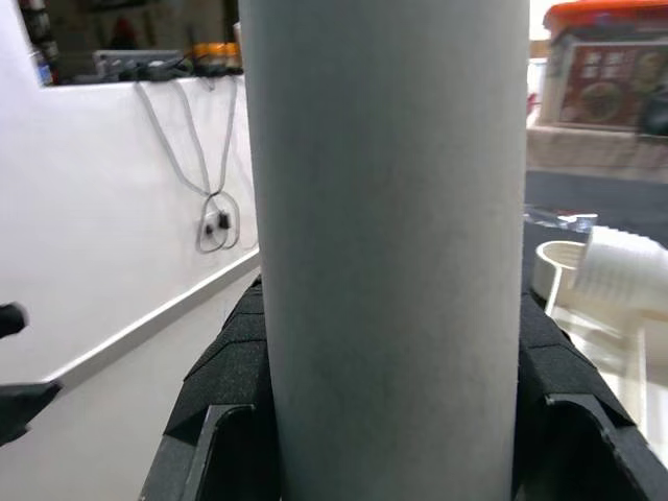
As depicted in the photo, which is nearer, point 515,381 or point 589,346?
point 515,381

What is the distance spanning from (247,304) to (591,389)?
0.189ft

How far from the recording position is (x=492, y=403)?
0.189ft

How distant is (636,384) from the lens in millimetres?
226

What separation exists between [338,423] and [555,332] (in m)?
0.040

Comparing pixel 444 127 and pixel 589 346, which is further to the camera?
pixel 589 346

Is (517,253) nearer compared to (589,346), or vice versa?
(517,253)

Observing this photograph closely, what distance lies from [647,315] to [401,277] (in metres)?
0.281

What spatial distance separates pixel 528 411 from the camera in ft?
0.209

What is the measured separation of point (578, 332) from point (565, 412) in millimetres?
259

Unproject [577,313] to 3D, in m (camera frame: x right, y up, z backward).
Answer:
(0.169, -0.048, -0.295)

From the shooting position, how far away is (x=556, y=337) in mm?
70

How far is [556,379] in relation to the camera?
0.063 meters

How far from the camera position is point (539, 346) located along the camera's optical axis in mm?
69

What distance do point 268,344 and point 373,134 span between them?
34mm

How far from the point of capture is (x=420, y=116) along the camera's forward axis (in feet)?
0.171

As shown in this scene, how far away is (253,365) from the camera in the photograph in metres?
0.067

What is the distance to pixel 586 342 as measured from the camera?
27.3 cm

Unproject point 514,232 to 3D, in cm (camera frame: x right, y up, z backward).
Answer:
(2.4, 0.2, -5.7)

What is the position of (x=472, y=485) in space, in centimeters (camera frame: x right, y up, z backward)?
(1.9, -3.3, -5.8)
